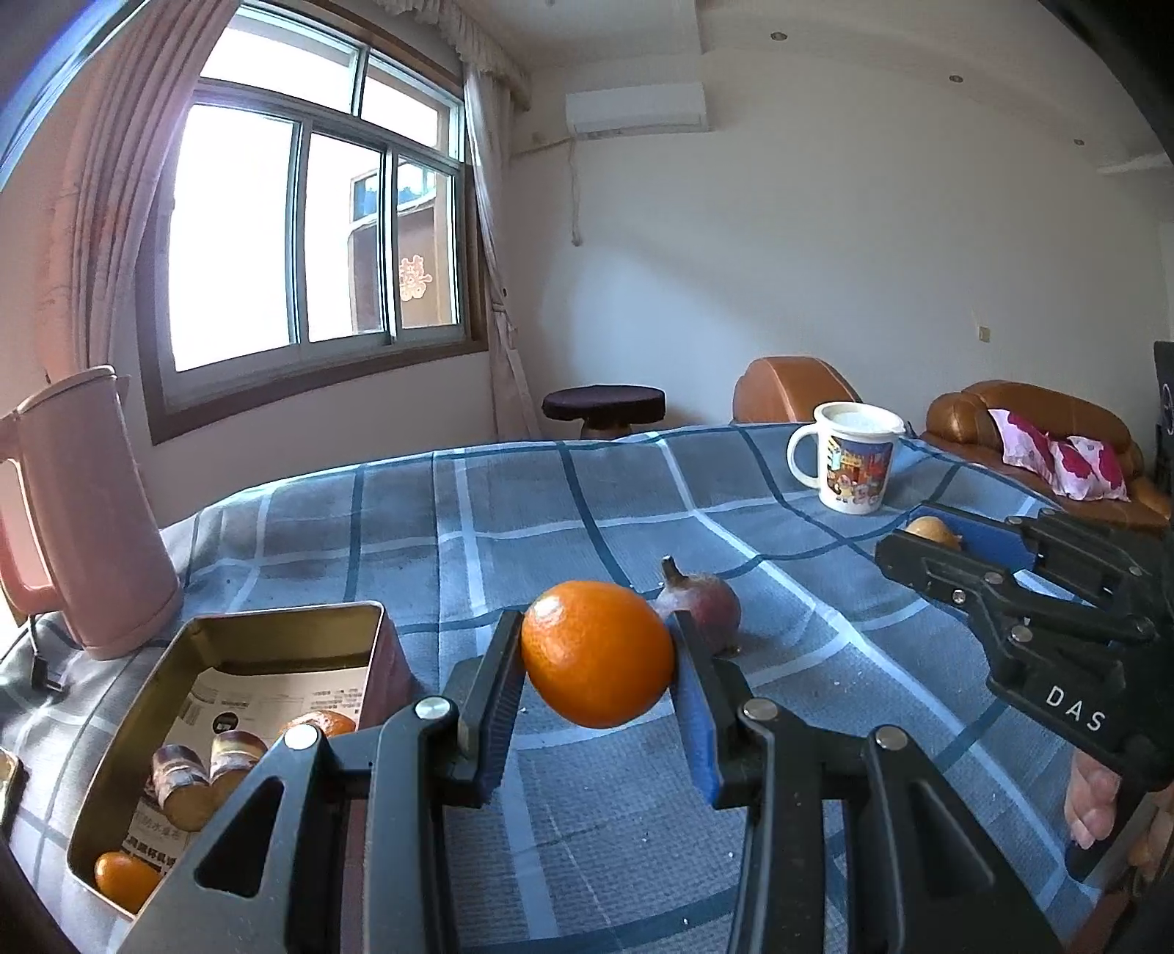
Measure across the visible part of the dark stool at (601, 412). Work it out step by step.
Real span ≈ 58.5 cm
Endpoints: (543, 412), (665, 412)
Span in the image = 665 - 543 = 122 px
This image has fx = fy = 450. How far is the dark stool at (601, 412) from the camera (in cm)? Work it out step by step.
Distance from the camera = focal length * real span / span in the image = 450 * 58.5 / 122 = 215.8 cm
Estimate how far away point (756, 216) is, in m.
1.963
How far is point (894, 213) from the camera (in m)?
1.703
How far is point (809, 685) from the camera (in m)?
0.208
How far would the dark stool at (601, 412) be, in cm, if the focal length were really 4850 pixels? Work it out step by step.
Distance from the camera = focal length * real span / span in the image = 4850 * 58.5 / 122 = 2325.6 cm
